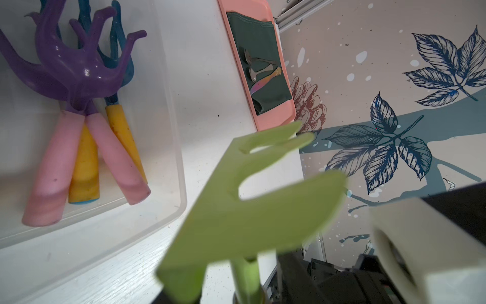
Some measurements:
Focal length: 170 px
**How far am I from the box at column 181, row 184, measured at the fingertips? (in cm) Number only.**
21.7

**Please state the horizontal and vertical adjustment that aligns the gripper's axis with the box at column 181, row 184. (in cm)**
9.9 left / 9.2 down

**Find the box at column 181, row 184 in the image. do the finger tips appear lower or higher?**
lower

